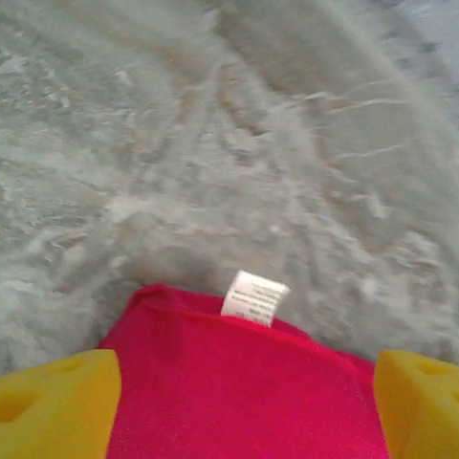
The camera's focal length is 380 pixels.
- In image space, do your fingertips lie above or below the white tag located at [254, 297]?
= below
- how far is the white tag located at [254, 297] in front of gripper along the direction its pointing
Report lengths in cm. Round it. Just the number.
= 10
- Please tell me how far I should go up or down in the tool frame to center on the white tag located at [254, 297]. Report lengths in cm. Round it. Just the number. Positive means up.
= -5
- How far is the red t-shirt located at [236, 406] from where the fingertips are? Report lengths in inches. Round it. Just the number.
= 4
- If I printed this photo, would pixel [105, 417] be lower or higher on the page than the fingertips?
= lower
